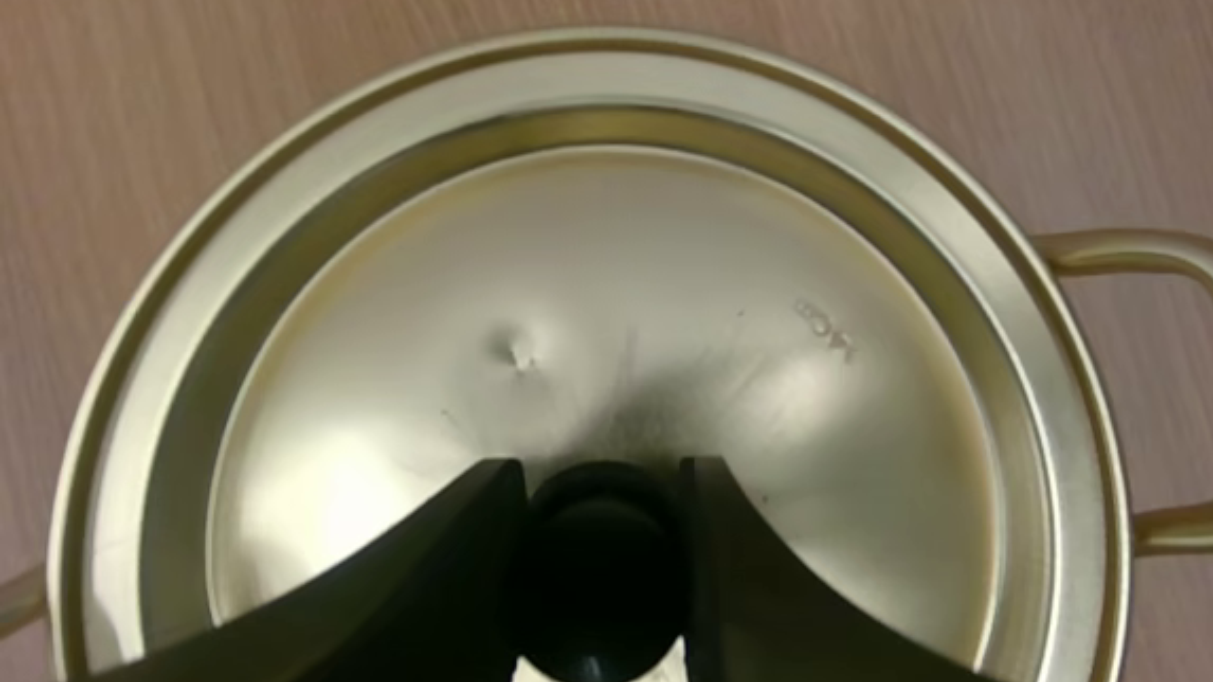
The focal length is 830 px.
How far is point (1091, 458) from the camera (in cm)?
13.9
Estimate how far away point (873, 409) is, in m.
0.144
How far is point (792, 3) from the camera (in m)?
0.210
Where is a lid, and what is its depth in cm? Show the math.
Pixel: (553, 250)
Edges: (117, 334), (1104, 413)
Span in pixels = √((1104 - 117)² + (413 - 334)²) = 990 px
Actual span ≈ 16.4 cm
Depth = focal length × actual span / span in pixels = 830 × 16.4 / 990 = 13.7 cm
